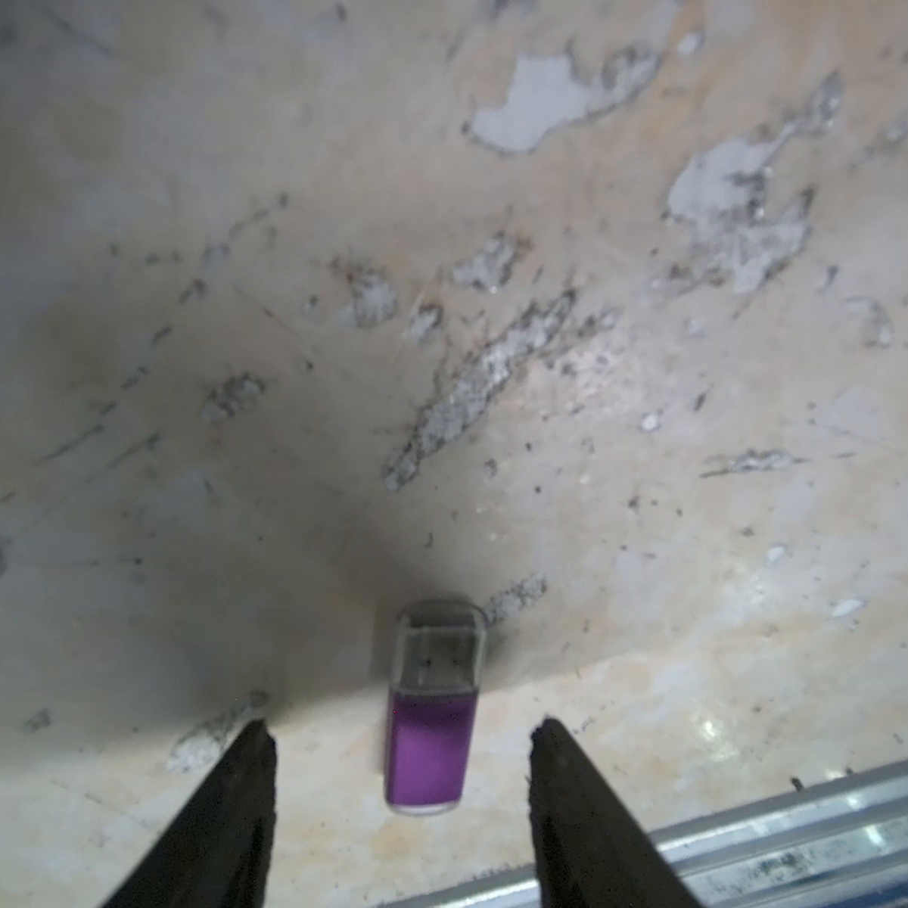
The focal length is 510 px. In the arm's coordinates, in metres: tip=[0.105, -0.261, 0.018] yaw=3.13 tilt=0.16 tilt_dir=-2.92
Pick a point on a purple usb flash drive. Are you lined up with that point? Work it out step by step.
Purple usb flash drive: pixel (443, 626)
Spot straight below the gripper: (420, 725)
Offset right in the picture ≈ 0.005 m
Offset up in the picture ≈ 0.020 m
Picture right, in the arm's axes = (cos(yaw), sin(yaw)) = (cos(3.13), sin(3.13)) = (-1.000, 0.012)
Picture up, in the arm's axes = (-sin(yaw), cos(yaw)) = (-0.012, -1.000)
Move = offset right × picture right + offset up × picture up = 0.005 × (-1.000, 0.012) + 0.020 × (-0.012, -1.000) = (-0.005, -0.020) m
Goal = tip + move = (0.105, -0.261) + (-0.005, -0.020) = (0.100, -0.281) m
Length of the move = √((-0.005)² + (-0.020)²) = 0.021 m
Lined up (within 0.02 m)? 0.021 ≥ 0.02, so no
